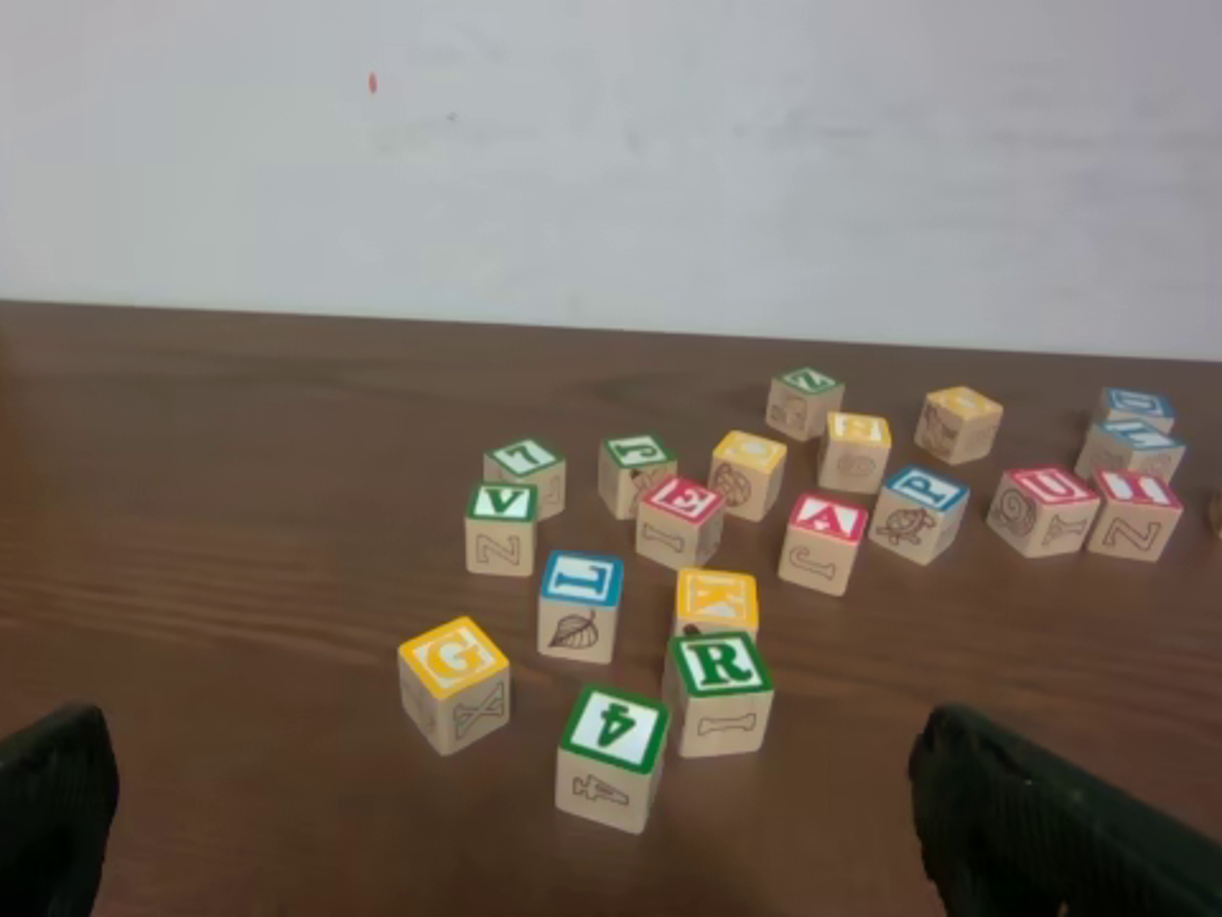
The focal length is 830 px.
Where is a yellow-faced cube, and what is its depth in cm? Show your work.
Location: (963, 416)
Opposite edges: (923, 414), (993, 437)
Apparent size = √((993 - 923)² + (437 - 414)²) = 74 px
Actual size ≈ 3.8 cm
Depth = focal length × actual size / apparent size = 830 × 3.8 / 74 = 42.6 cm
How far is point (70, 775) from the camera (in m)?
0.086
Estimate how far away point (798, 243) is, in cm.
56.5
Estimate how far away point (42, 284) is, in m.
0.679
